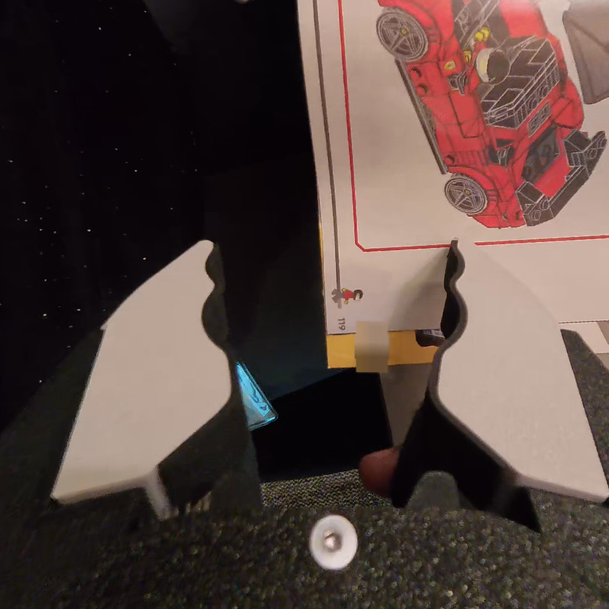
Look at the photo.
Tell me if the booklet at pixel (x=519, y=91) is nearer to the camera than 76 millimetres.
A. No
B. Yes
A
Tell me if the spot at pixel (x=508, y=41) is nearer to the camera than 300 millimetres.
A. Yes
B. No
A
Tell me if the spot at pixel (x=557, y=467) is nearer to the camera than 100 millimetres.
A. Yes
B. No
A
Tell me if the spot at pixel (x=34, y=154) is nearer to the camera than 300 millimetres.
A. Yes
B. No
A
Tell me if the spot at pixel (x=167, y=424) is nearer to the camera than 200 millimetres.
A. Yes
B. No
A
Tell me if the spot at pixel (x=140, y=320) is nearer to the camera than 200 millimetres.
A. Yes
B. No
A
